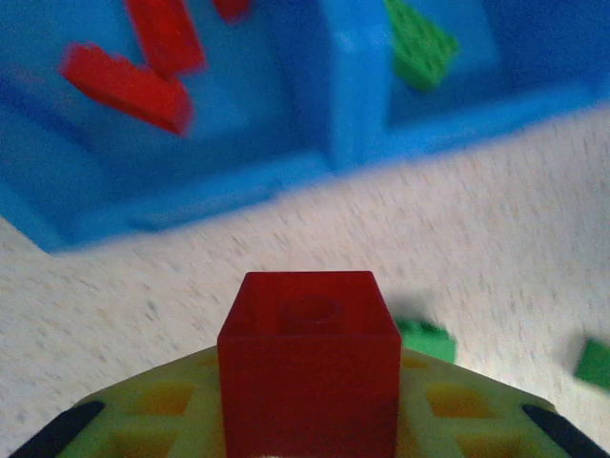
(1) Would you say the spot at pixel (298,217) or the spot at pixel (278,283) is farther from the camera?
Solution: the spot at pixel (298,217)
(2) Would you say the spot at pixel (335,59) or the spot at pixel (266,155) is farther from the camera?
Solution: the spot at pixel (266,155)
(3) Estimate, in the real 3D scene, the distance from the spot at pixel (528,213) to the spot at pixel (298,217).
Solution: 15.8cm
